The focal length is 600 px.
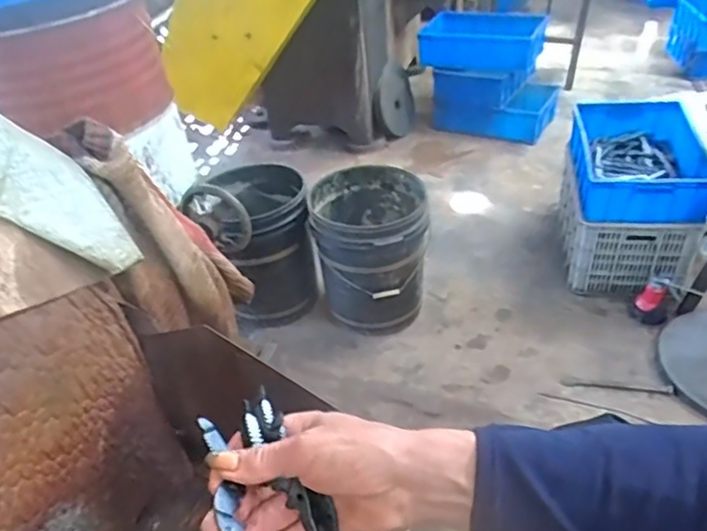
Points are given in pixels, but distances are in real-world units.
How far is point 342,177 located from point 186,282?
4.275 feet

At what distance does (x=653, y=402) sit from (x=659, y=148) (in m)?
0.917

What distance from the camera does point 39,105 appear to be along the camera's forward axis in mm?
1658

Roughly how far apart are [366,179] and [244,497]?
1.665m

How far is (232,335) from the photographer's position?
78.6cm

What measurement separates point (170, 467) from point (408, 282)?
1.257 metres

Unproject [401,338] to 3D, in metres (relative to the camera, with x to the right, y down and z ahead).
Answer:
(0.154, 0.234, 1.897)

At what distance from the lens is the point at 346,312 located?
1945mm

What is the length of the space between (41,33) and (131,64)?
0.252m

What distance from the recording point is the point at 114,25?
1.642 meters

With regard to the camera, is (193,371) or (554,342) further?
(554,342)

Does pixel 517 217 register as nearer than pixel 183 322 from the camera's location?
No

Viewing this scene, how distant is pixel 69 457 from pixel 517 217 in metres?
2.170

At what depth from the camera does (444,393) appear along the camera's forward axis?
168.3 centimetres

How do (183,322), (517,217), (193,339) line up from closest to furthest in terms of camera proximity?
(193,339)
(183,322)
(517,217)

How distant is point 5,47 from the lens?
156.0 cm

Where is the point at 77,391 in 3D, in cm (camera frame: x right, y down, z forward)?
(-25.6, 11.7, 54.6)

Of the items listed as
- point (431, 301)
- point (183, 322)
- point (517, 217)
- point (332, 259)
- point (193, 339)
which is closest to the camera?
point (193, 339)

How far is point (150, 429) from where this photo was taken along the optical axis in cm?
62.6

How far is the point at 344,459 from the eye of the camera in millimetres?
345

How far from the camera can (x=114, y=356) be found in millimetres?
584

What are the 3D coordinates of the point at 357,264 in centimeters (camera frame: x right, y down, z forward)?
(1.2, -0.1, 175.5)

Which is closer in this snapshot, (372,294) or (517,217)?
(372,294)
